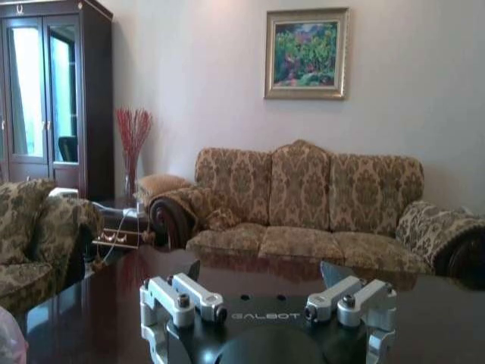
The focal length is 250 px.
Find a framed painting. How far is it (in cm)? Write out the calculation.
Location: (307, 41)
Opposite edges: (266, 51), (346, 54)
Size in the image = sqrt((346 - 266)**2 + (54 - 51)**2) = 80 px
Physical size ~ 78.1 cm
Depth = focal length * physical size / size in the image = 250 * 78.1 / 80 = 244.1 cm
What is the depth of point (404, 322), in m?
0.841
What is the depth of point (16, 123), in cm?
272.3
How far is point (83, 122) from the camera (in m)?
2.541
